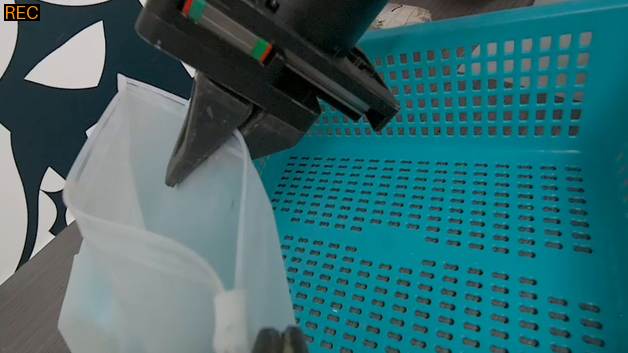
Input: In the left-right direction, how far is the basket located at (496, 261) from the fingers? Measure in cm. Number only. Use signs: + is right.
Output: 15.5
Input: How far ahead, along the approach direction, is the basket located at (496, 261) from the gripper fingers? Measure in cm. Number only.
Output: 12.4
